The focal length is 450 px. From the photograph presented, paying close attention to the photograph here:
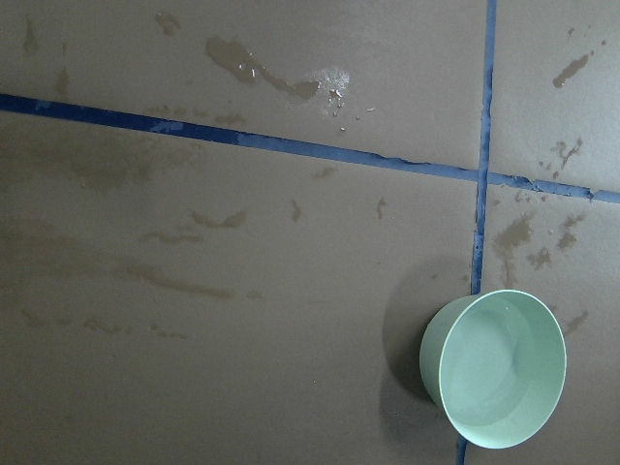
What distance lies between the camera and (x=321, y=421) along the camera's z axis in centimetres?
33.8

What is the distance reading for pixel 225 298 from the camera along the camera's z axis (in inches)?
12.38

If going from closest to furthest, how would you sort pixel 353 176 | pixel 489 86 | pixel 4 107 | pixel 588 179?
pixel 4 107, pixel 353 176, pixel 489 86, pixel 588 179

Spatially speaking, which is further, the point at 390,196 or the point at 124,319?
the point at 390,196

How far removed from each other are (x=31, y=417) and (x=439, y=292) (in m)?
0.301

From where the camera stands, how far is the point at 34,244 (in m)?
0.276

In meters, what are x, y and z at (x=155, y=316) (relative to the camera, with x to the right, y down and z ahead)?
(-0.103, 0.054, 0.299)

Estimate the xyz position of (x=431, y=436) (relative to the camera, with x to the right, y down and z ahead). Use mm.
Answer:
(99, 165, 370)

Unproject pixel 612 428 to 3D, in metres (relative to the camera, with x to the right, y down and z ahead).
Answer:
(0.295, 0.189, 0.437)

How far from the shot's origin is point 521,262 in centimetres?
40.0

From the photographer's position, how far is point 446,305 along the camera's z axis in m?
0.365

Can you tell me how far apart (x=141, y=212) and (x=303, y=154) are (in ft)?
0.396

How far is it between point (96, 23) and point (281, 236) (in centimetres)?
18.4

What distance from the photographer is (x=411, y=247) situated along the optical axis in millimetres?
363

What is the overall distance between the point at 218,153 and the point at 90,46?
0.103 metres

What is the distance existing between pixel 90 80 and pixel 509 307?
0.351m

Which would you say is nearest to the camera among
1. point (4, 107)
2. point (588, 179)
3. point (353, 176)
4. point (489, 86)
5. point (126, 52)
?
point (4, 107)

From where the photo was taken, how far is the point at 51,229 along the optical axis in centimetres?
27.9

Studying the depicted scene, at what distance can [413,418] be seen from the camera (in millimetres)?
364

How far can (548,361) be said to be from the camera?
14.43 inches

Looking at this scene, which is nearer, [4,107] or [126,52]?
[4,107]

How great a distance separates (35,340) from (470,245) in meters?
0.327

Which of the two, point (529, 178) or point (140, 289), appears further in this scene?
point (529, 178)
